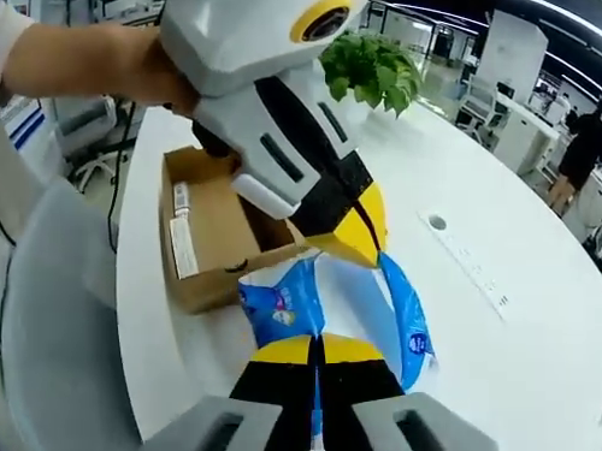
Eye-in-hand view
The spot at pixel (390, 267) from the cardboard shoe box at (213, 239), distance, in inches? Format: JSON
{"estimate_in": 12.7}
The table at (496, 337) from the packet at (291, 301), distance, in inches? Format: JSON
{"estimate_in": 15.2}
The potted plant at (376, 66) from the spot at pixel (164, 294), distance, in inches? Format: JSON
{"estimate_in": 27.1}
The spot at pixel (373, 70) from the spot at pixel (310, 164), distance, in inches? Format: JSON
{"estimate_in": 23.8}
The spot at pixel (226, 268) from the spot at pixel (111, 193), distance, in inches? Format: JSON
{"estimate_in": 76.1}
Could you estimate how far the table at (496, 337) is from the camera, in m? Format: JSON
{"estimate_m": 0.293}
